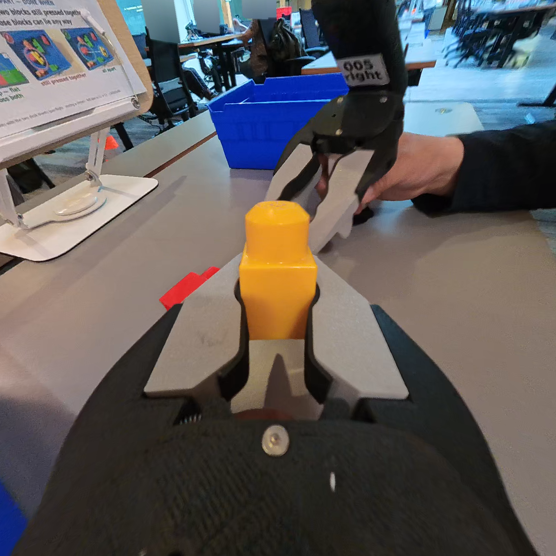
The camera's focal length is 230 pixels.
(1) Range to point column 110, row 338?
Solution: about 21.1 centimetres
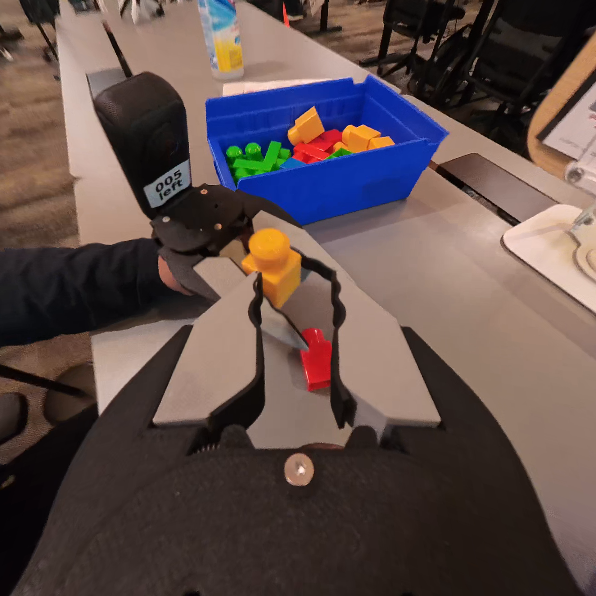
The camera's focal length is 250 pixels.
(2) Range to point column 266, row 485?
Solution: about 4.7 centimetres
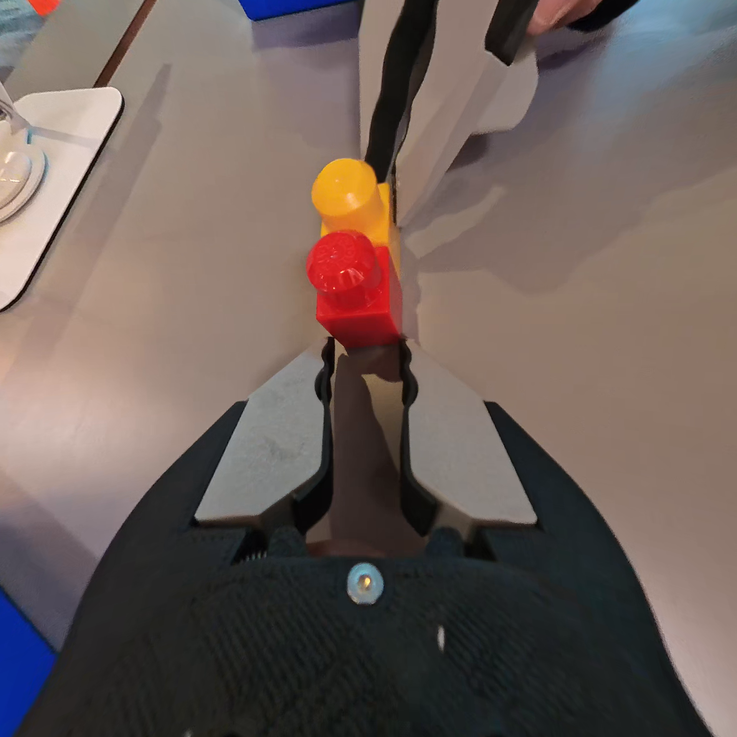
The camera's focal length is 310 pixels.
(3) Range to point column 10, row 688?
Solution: about 13.2 centimetres
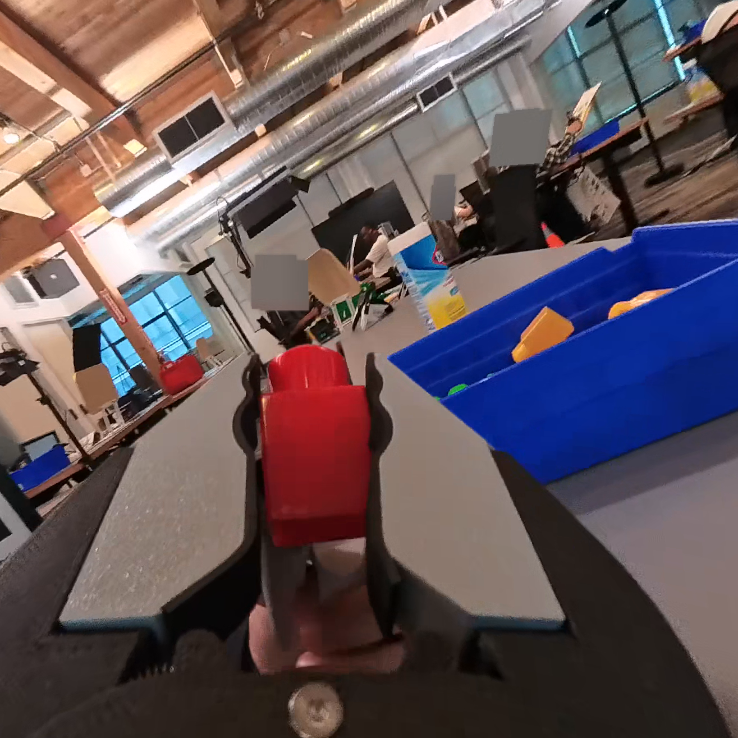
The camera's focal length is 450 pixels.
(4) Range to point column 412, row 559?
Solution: about 7.0 centimetres
